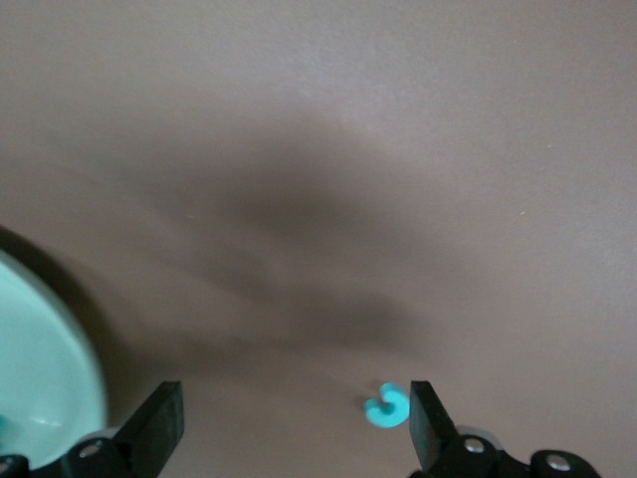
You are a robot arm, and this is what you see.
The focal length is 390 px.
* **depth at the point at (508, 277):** 20.2 cm
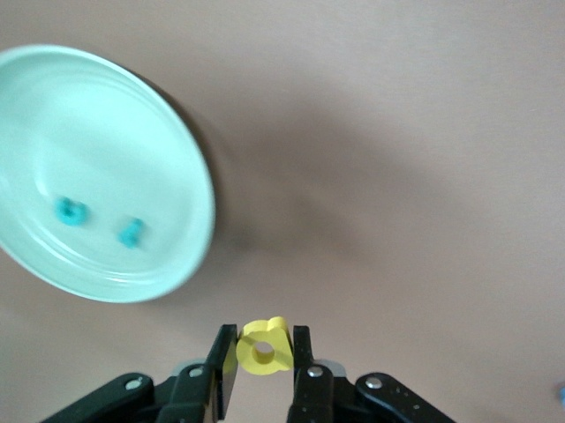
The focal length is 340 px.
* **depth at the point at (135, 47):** 23.1 cm
